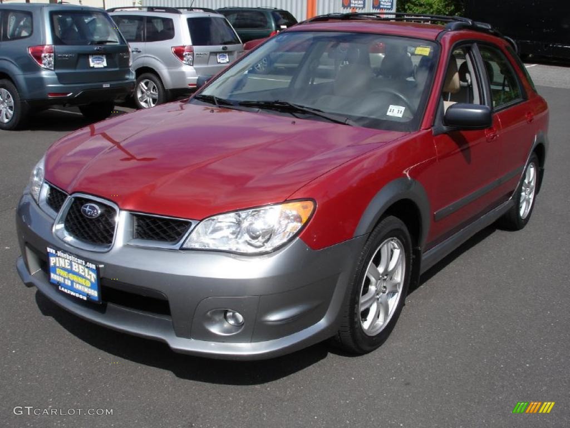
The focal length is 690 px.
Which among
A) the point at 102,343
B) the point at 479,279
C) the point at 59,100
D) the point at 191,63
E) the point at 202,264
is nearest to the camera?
the point at 202,264

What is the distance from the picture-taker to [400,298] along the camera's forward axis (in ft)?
13.0

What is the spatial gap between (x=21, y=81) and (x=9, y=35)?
753 millimetres

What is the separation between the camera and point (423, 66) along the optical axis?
440 centimetres

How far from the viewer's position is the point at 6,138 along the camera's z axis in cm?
960

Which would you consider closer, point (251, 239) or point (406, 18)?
point (251, 239)

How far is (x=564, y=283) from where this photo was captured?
4.93 m

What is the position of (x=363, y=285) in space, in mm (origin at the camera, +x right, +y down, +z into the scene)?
(415, 374, 3650)

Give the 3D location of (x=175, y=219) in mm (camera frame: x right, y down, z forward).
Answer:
(-492, 26, 3104)

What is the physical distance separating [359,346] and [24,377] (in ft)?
5.52

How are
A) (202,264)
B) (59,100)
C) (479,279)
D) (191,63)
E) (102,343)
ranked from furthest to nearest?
(191,63), (59,100), (479,279), (102,343), (202,264)

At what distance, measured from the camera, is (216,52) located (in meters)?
12.3

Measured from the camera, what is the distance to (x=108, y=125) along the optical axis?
4.29 metres

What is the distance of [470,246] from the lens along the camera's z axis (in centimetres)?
567

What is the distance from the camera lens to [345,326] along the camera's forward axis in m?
3.47

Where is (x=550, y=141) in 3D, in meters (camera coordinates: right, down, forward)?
(4.17, -1.13, 10.89)

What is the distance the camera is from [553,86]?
18.6m

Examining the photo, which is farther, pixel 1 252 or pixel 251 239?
pixel 1 252

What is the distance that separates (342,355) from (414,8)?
2957cm

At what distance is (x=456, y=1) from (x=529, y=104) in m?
27.0

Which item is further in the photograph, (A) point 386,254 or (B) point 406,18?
(B) point 406,18

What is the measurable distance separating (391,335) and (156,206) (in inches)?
65.0

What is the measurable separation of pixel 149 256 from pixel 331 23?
2730 mm
